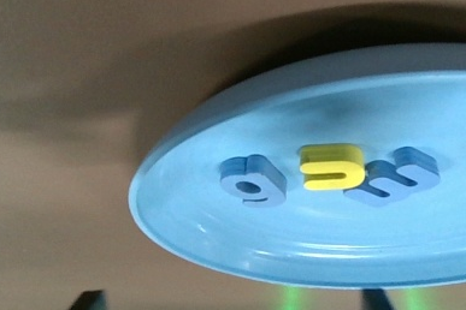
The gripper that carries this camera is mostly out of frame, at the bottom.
What's the sideways correction so the jaws line up with the yellow letter @ [330, 170]? Answer in a sentence.
Answer: To be in line with the yellow letter @ [330, 170], the fingertips should slide 3.5 cm right.
Along the direction of approach, how far does the blue plate @ [240, 237] lie ahead of the tips? Answer in a sentence.
Answer: The fingertips would come level with the blue plate @ [240, 237] after a forward move of 7.3 cm.
Where is the yellow letter @ [330, 170] vertically relative to where my hand is pointing, in the wrist camera image? Answer in a sentence.
Answer: To bring the jaws onto the yellow letter @ [330, 170] vertically in the wrist view, the gripper should travel 4.3 cm up.
How far ahead of your fingertips is the yellow letter @ [330, 170], counting only the way the gripper faces? Answer in a sentence.
Answer: The fingertips would come level with the yellow letter @ [330, 170] after a forward move of 1.7 cm.
